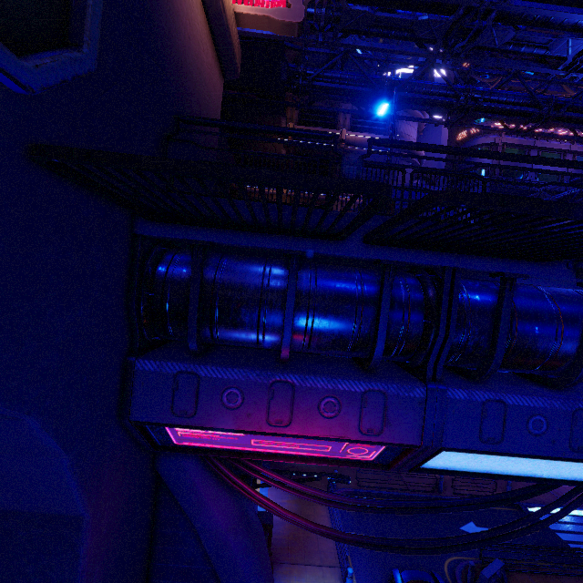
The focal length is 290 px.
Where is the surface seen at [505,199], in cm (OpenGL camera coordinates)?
(168, 72, -230)

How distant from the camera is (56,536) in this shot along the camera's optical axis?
3.99 m

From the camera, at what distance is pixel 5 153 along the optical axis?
2.37 meters

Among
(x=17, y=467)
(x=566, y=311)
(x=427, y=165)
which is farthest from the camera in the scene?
(x=427, y=165)

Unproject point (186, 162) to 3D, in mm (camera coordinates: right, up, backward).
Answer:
(-804, 985, -2227)

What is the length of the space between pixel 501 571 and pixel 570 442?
505 inches

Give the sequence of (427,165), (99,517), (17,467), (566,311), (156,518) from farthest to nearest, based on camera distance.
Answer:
(427,165) > (156,518) > (566,311) > (99,517) > (17,467)

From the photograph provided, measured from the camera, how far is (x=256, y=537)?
22.4 feet

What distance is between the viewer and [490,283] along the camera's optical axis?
5355mm

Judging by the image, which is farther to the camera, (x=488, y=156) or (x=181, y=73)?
(x=181, y=73)

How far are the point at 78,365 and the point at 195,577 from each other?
6.29 meters

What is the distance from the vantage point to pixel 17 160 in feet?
8.11

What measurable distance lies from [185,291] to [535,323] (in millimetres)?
5844

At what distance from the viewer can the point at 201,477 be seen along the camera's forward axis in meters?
6.30

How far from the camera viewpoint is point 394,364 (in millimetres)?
5953

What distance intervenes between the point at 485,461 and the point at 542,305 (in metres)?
2.99

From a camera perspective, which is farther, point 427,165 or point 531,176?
point 531,176

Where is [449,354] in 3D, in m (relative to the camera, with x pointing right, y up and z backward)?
(2.75, -1.10, -5.07)

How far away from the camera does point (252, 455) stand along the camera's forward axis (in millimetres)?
5684

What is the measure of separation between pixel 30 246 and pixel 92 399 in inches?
85.6

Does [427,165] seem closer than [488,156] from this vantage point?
No

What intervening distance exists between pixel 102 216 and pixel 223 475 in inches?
209

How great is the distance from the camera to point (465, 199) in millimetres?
2287
